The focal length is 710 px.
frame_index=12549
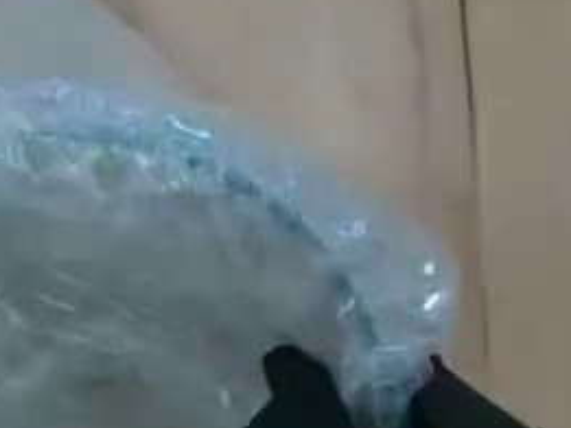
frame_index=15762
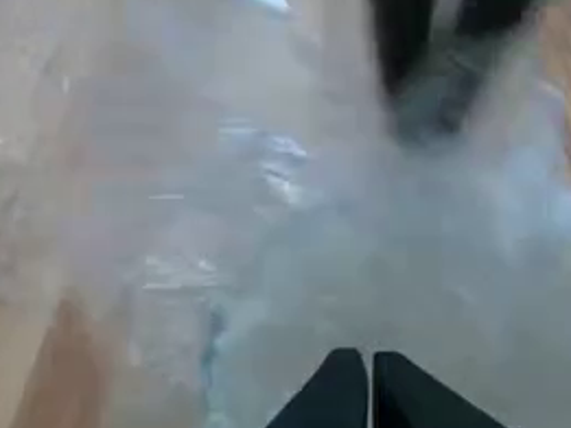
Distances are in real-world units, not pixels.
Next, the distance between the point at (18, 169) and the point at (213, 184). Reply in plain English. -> distance from the point at (18, 169) to the point at (213, 184) is roughly 7.9 cm
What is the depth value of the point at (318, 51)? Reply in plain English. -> The depth at the point at (318, 51) is 37.6 cm.
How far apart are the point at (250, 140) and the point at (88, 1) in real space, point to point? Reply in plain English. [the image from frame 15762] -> In the real scene, the point at (250, 140) and the point at (88, 1) are separated by 14.2 cm, point to point.
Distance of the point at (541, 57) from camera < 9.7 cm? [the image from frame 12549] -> No
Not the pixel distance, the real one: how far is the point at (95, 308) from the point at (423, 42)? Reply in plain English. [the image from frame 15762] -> Between the point at (95, 308) and the point at (423, 42), the distance is 16.0 cm.
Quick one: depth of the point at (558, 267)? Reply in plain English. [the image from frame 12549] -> The point at (558, 267) has a depth from the camera of 17.4 cm.
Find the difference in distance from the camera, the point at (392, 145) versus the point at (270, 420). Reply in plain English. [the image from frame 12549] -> From the camera, the point at (392, 145) is more distant than the point at (270, 420) by 10.4 cm.
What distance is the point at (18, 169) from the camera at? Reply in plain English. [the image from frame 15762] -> Along the camera's viewing axis, the point at (18, 169) is 29.3 cm out.
